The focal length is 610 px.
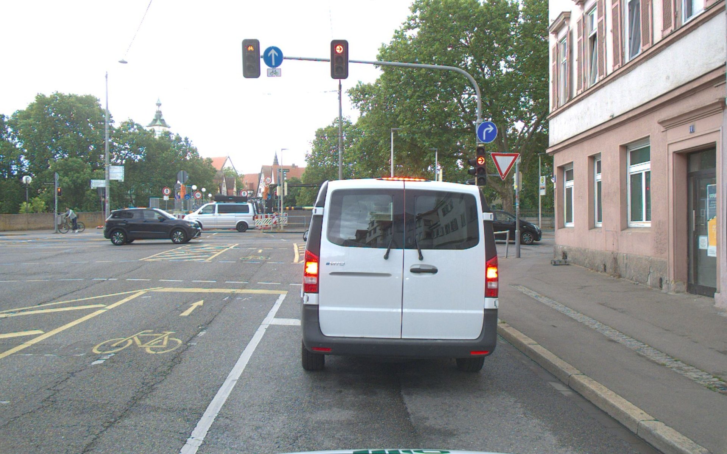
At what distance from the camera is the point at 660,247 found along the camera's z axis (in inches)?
478

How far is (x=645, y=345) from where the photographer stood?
24.3 feet

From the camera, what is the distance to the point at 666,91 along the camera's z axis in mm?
11772

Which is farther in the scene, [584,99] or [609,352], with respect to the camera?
[584,99]

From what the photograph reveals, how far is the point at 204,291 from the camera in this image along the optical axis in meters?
11.7

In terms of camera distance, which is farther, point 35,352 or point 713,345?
point 713,345

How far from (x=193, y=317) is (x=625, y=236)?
32.1ft

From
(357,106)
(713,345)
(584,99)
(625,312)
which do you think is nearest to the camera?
(713,345)

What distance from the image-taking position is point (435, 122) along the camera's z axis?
42.0m

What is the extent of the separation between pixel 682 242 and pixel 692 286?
80 cm

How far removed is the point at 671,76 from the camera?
37.9 feet

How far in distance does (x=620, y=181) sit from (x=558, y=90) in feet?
18.0

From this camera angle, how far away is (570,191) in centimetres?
1900

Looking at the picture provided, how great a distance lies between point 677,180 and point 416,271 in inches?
321

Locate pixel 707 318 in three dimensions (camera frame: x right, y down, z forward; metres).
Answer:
(4.99, 1.34, 9.04)

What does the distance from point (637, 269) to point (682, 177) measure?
2538 mm

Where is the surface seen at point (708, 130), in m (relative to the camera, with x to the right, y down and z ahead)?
(5.70, -1.48, 10.28)

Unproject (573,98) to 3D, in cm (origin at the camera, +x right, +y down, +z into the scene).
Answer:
(580, -340, 1743)

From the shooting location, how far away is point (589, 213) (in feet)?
53.3

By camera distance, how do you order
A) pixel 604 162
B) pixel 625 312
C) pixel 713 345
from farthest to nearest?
pixel 604 162 → pixel 625 312 → pixel 713 345

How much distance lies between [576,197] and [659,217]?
205 inches

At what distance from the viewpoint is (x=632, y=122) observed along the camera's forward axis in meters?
13.4

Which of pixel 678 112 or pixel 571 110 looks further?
pixel 571 110
